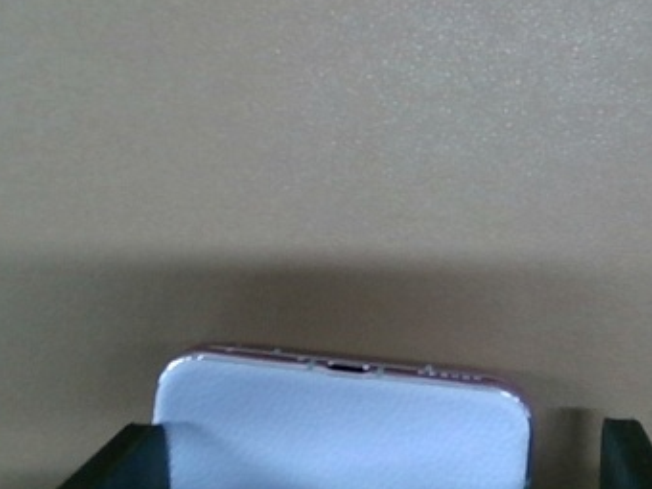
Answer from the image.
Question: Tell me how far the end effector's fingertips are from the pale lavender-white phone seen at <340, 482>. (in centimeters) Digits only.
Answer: 2.4

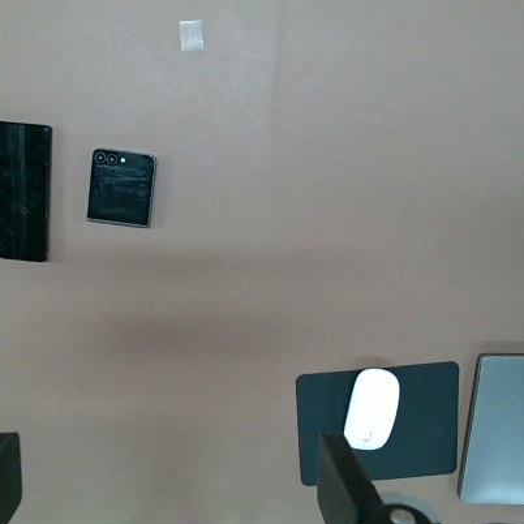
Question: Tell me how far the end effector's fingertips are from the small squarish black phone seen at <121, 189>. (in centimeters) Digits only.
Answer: 44.5

